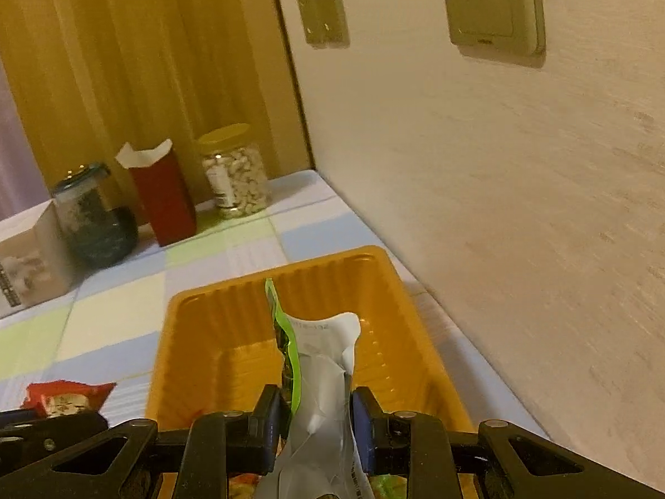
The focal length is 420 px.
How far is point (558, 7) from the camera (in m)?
0.135
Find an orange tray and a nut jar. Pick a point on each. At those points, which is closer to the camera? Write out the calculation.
Orange tray: at (216, 354), depth ~ 40.3 cm
Nut jar: at (229, 151), depth ~ 60.7 cm
Depths: 40.3 < 60.7
Closer to the camera: orange tray
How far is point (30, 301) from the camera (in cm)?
58.9
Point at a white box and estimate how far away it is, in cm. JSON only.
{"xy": [18, 264], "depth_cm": 55.2}
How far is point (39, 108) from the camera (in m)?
0.565
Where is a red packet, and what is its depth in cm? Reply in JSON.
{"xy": [53, 397], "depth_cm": 16.4}
